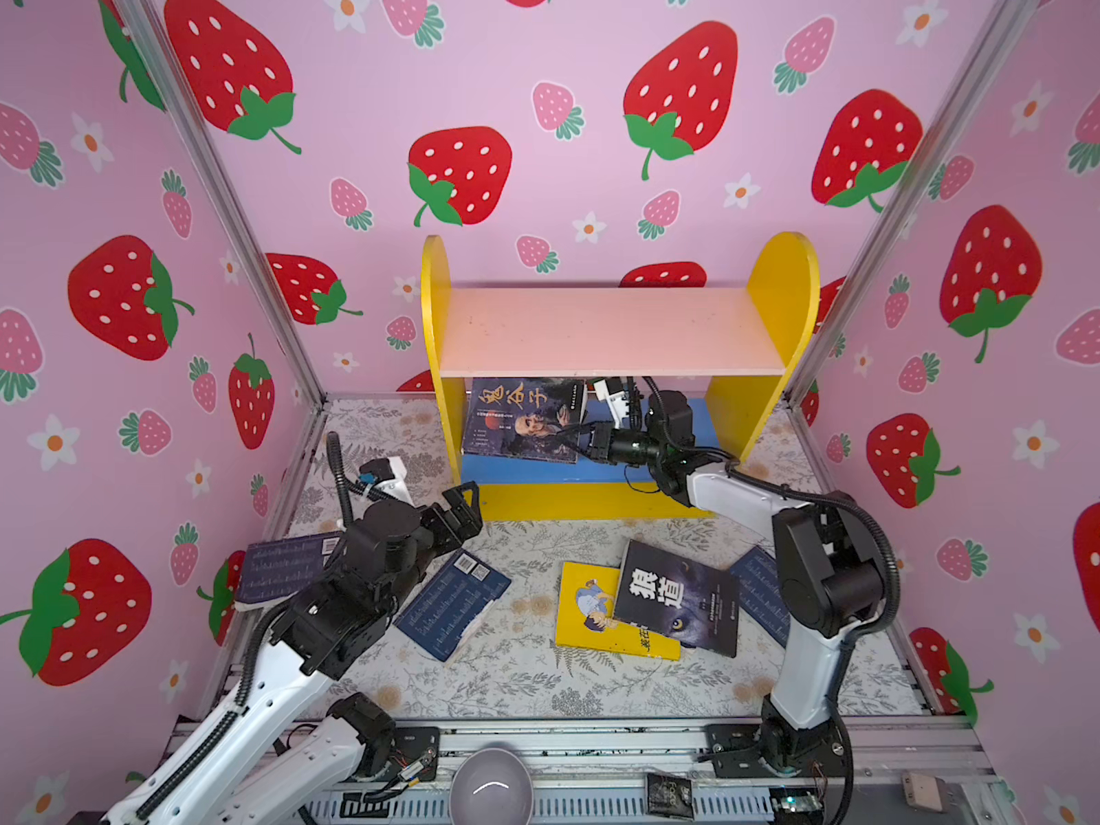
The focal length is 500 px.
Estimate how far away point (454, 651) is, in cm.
83.8
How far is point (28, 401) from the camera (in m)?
0.551
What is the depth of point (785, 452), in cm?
113.7
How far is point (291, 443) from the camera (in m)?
1.193
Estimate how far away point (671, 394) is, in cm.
76.9
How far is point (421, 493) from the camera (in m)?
1.060
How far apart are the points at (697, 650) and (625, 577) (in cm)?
16.5
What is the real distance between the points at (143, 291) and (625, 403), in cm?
74.4
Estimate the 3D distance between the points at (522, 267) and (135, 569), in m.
0.825
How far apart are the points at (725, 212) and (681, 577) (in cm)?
68.0
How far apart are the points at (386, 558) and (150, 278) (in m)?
0.590
